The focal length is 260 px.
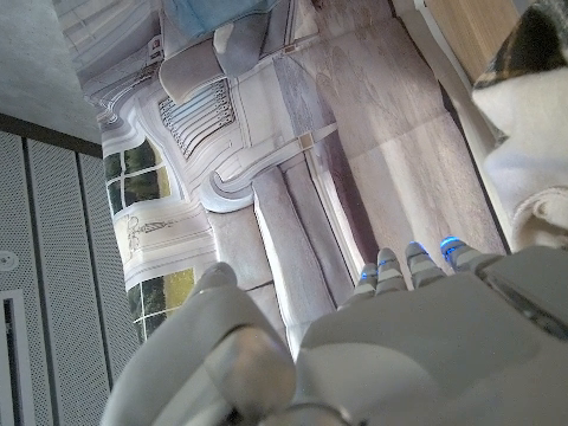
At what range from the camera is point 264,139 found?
0.51m

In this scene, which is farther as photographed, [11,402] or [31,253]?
[31,253]

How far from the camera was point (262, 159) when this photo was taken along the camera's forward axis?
0.51 metres

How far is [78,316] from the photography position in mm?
1204

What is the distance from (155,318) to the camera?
625 millimetres

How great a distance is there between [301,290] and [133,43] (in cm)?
79.6

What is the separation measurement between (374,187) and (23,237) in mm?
1407

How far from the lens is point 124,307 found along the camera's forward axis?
52.40 inches

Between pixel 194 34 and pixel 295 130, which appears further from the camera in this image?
pixel 194 34

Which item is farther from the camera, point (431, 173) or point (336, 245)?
point (336, 245)

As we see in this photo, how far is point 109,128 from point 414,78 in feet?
2.71

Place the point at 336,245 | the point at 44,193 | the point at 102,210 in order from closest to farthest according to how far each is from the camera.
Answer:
the point at 336,245, the point at 44,193, the point at 102,210

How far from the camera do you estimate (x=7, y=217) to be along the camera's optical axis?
1.17m

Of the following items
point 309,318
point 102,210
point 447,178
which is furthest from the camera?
point 102,210

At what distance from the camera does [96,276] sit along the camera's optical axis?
1309 millimetres

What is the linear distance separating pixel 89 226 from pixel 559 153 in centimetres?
164.0

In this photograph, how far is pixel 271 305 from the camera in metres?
0.55

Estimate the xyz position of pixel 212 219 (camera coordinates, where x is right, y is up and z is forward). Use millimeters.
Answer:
(-166, -16, 651)

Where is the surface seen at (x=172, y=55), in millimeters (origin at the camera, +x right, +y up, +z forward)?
(-278, 368, 728)

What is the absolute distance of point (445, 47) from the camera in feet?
1.38

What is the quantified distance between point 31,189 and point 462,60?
1.60 metres

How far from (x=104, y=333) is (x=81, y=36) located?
1.05 meters

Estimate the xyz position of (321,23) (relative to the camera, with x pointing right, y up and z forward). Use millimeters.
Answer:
(76, 339, 522)
